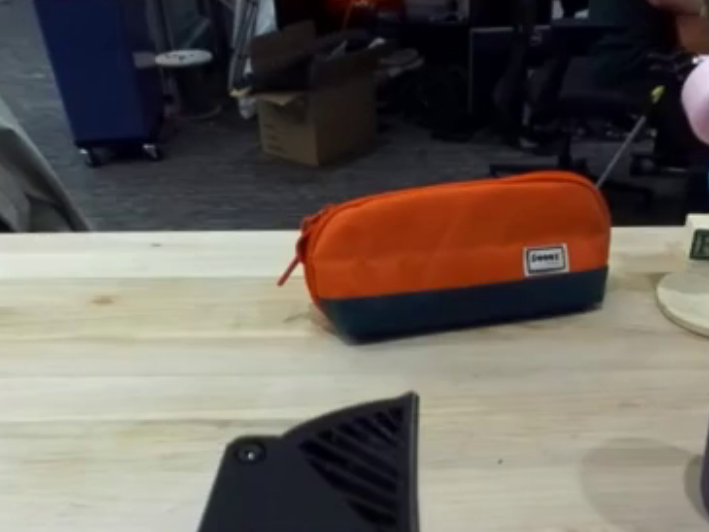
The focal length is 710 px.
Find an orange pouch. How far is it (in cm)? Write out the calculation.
Location: (469, 253)
Edges: (437, 185), (456, 327)
Span in the image = √((456 − 437)² + (327 − 185)²) = 143 px
True span ≈ 10.5 cm
Depth = focal length × true span / span in the image = 710 × 10.5 / 143 = 52.1 cm
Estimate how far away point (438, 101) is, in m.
3.67
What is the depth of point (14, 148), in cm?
119.3
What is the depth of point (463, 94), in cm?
363.6
